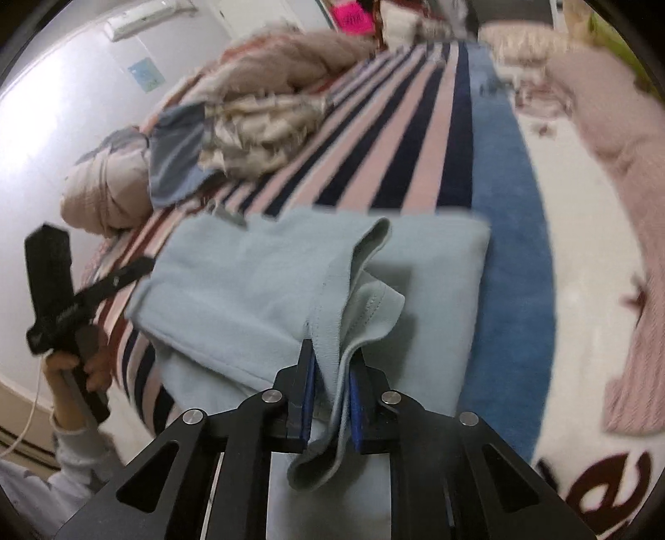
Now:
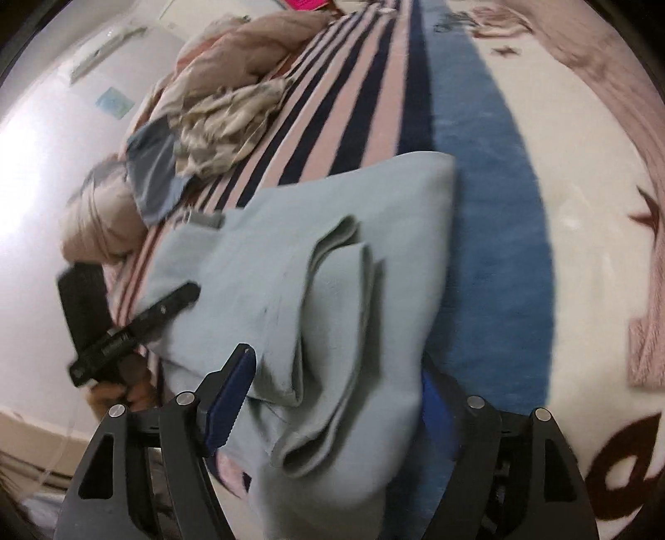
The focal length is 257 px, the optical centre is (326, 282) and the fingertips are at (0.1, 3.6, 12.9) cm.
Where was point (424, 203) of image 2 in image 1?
[459, 262]
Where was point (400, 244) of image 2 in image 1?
[434, 293]
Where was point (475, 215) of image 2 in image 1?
[499, 281]
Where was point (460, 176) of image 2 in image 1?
[491, 245]
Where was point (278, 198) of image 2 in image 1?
[315, 218]
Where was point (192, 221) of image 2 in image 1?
[218, 215]
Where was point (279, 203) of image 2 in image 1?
[316, 223]
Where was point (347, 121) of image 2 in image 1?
[389, 162]
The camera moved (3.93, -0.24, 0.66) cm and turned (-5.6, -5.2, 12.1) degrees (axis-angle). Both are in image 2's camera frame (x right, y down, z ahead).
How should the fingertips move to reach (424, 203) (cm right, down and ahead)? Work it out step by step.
Same point in image 1: (459, 262)
Lens distortion: too large to triangulate
Estimated depth: about 11.8 cm
Right of the camera: about 5.0 cm
Down from the camera: about -4.0 cm
From the fingertips = (right, down, depth) - fingertips = (5.0, -4.0, 11.8) - (0.1, 3.6, 12.9) = (4.9, -7.6, -1.1) cm
Would the fingertips close on that exact spot? no
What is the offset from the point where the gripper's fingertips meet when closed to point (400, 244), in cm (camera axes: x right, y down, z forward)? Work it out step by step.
Same point in image 1: (434, 293)
Lens distortion: too large to triangulate
Estimated depth: about 11.6 cm
Right of the camera: about 3.5 cm
Down from the camera: about -1.8 cm
From the fingertips = (right, down, depth) - fingertips = (3.5, -1.8, 11.6) - (0.1, 3.6, 12.9) = (3.4, -5.4, -1.3) cm
Would the fingertips close on that exact spot? no
